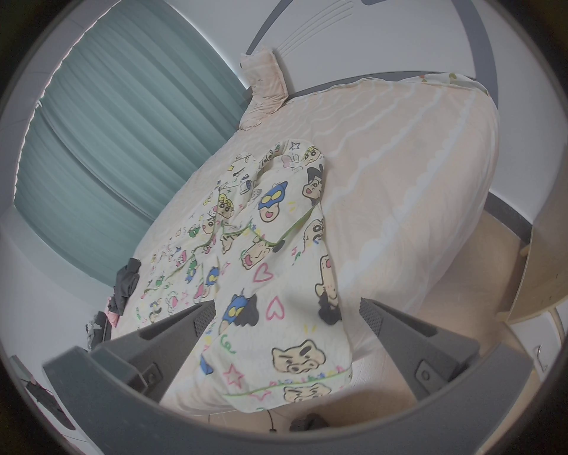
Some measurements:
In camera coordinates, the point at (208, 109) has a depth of 1169 mm.
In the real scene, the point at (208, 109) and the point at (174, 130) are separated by 392 mm, point to point.
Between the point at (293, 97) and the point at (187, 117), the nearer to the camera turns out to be the point at (293, 97).
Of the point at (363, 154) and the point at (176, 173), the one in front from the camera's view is the point at (363, 154).
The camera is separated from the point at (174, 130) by 1113 mm.
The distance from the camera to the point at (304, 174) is 192 mm.
